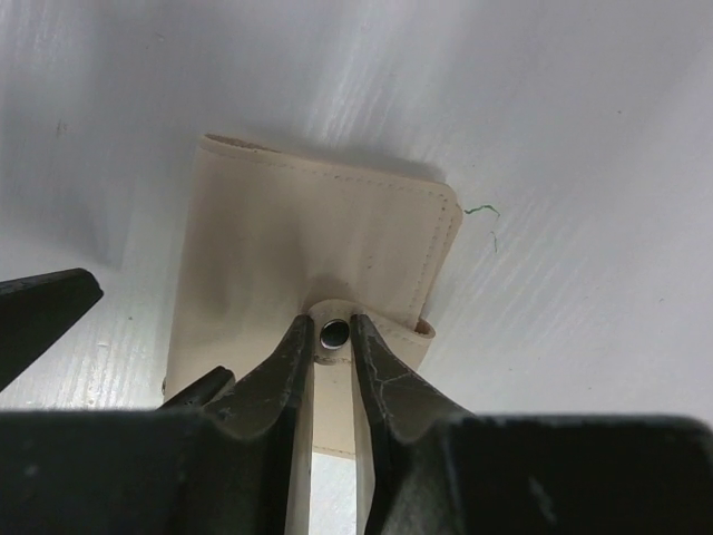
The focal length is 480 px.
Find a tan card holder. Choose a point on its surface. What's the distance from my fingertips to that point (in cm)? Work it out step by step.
Where the fingertips would meet: at (333, 323), depth ≈ 15.0 cm
Tan card holder: at (319, 239), depth ≈ 15.0 cm
Ahead = object depth − fingertip depth = 15.0 − 15.0 = 0.0 cm
Right of the fingertips ≈ -0.4 cm
Down from the fingertips ≈ -2.6 cm
Total distance = √(ahead² + right² + down²) = √(0.0² + (-0.4)² + (-2.6)²) = 2.6 cm
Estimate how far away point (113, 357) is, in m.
0.168
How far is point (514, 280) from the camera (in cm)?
15.7
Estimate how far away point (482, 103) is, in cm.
13.3
